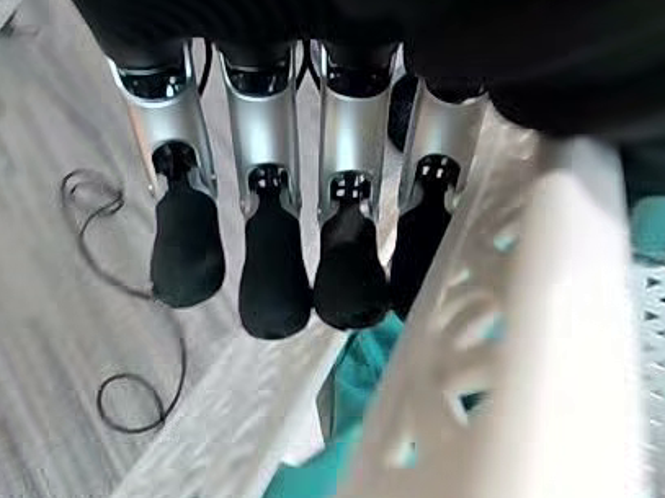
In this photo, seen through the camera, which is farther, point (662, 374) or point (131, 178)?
point (131, 178)

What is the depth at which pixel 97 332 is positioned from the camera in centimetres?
79.6

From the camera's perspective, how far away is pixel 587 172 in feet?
0.283

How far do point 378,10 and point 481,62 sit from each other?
1.7 cm

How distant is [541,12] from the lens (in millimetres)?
65

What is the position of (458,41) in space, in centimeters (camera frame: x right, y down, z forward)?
(1.8, -2.9, 7.2)

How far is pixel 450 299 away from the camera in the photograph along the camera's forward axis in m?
0.098

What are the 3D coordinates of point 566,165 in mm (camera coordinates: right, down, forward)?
(40, -14, 88)

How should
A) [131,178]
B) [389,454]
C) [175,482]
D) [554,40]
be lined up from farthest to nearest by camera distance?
[131,178]
[175,482]
[389,454]
[554,40]

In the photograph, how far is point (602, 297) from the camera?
8.3cm

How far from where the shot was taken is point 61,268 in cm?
81.1

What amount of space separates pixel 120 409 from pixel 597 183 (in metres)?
0.807

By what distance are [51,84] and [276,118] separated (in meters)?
1.005

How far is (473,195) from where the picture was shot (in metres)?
0.113

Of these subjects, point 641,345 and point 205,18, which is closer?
point 205,18

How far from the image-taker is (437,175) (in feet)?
0.385

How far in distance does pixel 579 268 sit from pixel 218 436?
0.139 meters

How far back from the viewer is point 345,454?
0.390 feet

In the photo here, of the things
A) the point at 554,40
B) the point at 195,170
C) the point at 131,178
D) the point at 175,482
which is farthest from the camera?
the point at 131,178

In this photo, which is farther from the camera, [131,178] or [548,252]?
[131,178]

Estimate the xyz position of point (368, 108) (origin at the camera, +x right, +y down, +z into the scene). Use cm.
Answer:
(0.8, -3.2, 11.4)

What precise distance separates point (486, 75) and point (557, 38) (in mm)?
12
